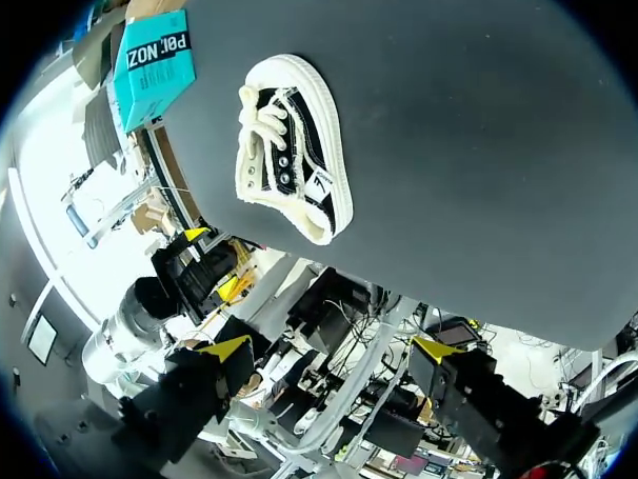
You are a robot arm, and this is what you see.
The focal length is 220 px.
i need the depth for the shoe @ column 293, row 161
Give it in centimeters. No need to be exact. 23
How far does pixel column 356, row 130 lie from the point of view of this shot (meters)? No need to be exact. 0.23
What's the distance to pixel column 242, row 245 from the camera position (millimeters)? 2597
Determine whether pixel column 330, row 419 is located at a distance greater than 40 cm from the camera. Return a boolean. True
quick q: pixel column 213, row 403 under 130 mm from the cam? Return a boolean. True
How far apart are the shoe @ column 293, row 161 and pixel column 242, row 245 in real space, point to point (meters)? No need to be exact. 2.54
